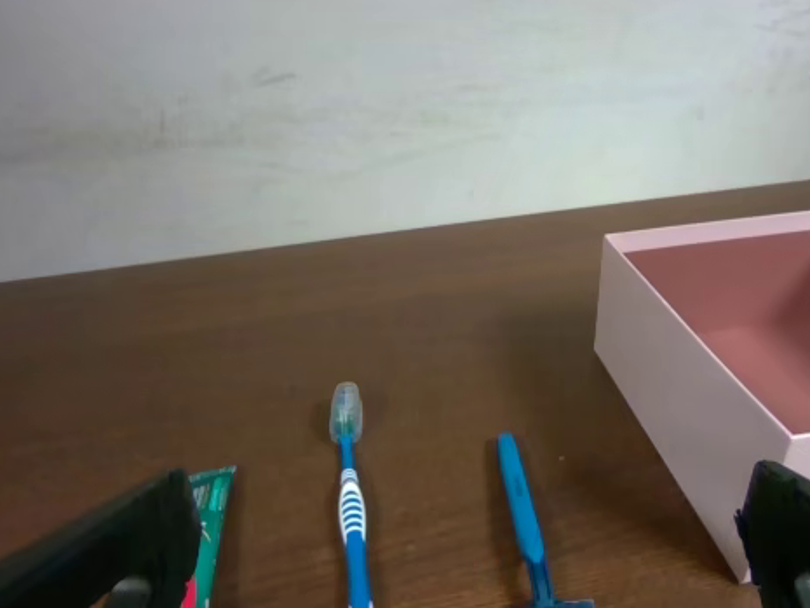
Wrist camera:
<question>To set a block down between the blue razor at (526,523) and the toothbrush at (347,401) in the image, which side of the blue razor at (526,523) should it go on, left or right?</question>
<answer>left</answer>
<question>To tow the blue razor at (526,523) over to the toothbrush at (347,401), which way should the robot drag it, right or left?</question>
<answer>left</answer>
